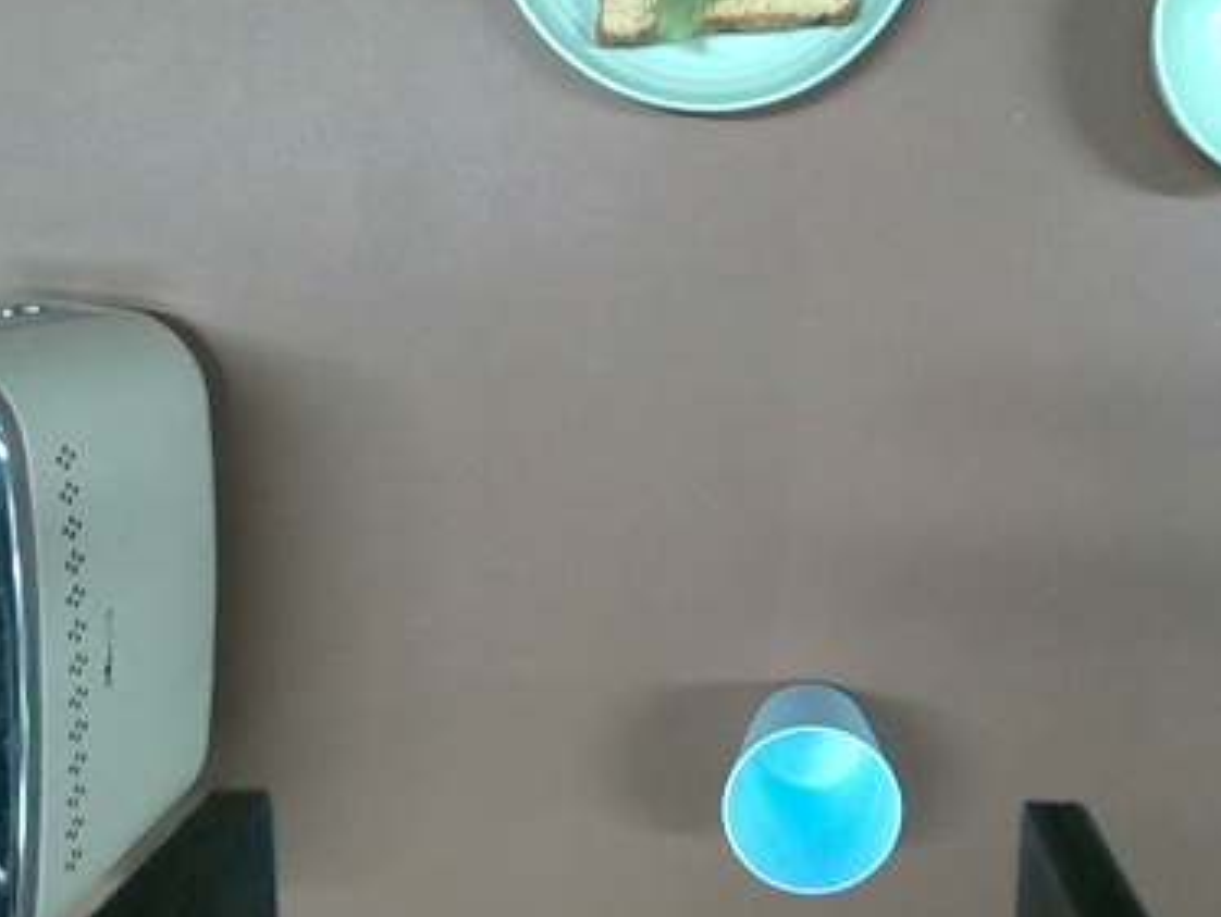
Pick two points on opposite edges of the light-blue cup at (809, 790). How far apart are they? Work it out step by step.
Actual size: about 8.4 cm
Edges: (726, 833), (883, 754)
Size in the image = sqrt((883 - 726)^2 + (833 - 754)^2) = 176 px
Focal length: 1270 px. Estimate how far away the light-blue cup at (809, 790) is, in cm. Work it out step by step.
Distance from the camera = focal length * actual size / size in the image = 1270 * 8.4 / 176 = 60.6 cm
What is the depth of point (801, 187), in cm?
59.5
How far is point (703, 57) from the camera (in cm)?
57.9
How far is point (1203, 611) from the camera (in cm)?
61.8
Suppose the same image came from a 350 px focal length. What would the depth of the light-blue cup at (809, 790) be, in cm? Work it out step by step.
Distance from the camera = focal length * actual size / size in the image = 350 * 8.4 / 176 = 16.7 cm
